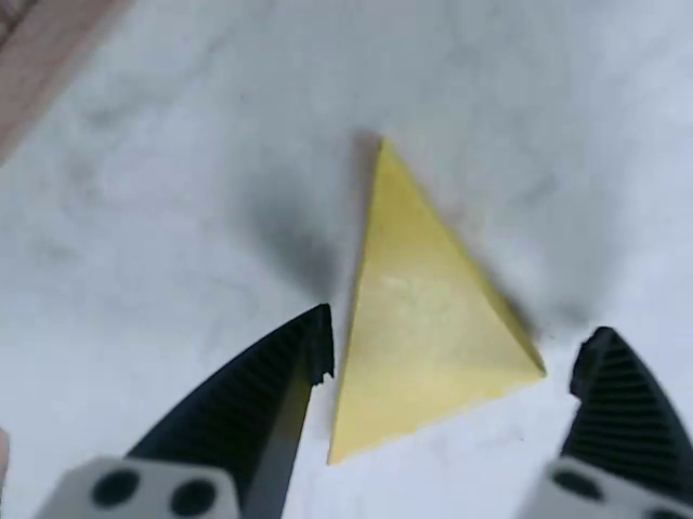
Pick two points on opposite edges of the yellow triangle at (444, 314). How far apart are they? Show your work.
True size ≈ 4.8 cm
Endpoints: (352, 301), (524, 327)
Size in the image = √((524 − 352)² + (327 − 301)²) = 174 px
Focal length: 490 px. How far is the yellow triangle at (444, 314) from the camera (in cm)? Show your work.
Depth = focal length × true size ÷ size in the image = 490 × 4.8 ÷ 174 = 13.5 cm
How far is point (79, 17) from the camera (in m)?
0.109
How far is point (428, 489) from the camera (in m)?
0.170
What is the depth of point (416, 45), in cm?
10.8
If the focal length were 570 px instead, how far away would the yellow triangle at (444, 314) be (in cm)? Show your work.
Depth = focal length × true size ÷ size in the image = 570 × 4.8 ÷ 174 = 15.7 cm
